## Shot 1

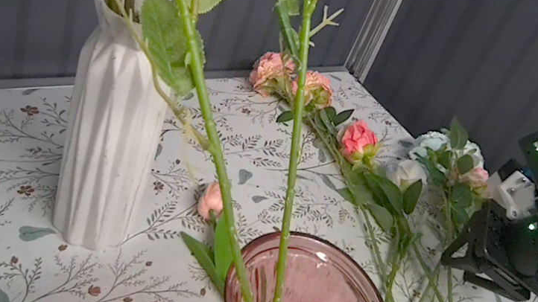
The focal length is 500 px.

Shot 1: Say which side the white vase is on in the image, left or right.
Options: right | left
left

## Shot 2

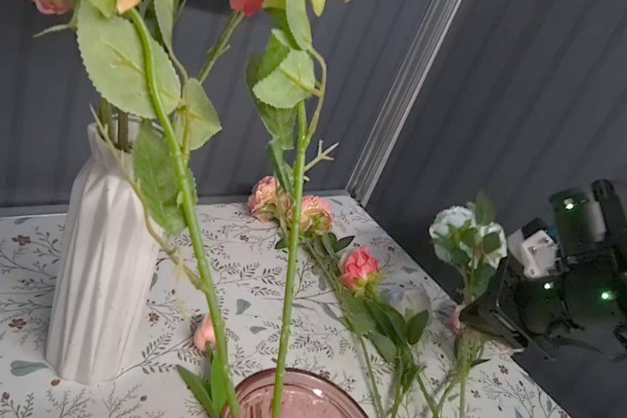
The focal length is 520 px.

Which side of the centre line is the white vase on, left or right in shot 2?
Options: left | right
left

